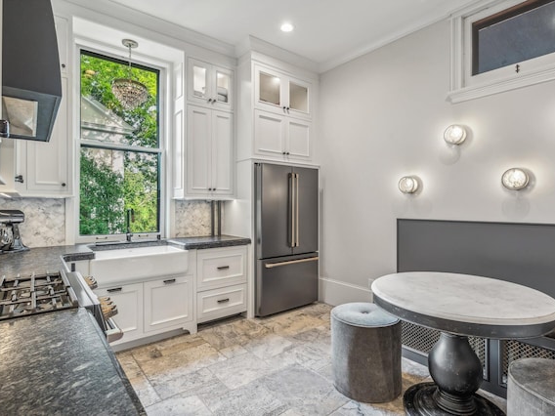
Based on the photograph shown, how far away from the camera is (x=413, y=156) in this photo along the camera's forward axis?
3134mm

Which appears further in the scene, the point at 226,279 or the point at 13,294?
the point at 226,279

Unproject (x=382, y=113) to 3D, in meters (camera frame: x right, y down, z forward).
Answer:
(1.15, -1.03, 3.43)

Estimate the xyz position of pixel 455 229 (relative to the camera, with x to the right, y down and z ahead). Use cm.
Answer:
(157, 19, 275)

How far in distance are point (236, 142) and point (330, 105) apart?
1296mm

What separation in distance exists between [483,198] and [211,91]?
2.93m

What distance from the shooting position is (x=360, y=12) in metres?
2.95

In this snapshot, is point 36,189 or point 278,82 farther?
point 278,82

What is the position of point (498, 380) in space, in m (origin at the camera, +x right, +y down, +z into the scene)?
(1.44, 1.12, 2.03)

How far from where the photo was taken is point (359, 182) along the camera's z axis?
366 cm

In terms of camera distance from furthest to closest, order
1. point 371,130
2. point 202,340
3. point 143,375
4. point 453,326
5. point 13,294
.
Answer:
point 371,130, point 202,340, point 143,375, point 453,326, point 13,294

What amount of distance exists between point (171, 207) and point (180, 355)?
164 cm

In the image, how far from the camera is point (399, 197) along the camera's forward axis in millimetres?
3249

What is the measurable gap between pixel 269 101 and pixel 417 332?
9.33 ft

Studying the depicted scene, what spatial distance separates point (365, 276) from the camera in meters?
3.56

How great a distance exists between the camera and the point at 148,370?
2.46m

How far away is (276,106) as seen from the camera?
3.76 meters

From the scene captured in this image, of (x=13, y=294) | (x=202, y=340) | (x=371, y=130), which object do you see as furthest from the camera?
(x=371, y=130)

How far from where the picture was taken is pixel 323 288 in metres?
4.08

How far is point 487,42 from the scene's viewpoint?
271 cm

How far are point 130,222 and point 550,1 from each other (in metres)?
4.21

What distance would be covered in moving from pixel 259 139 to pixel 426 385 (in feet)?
9.05
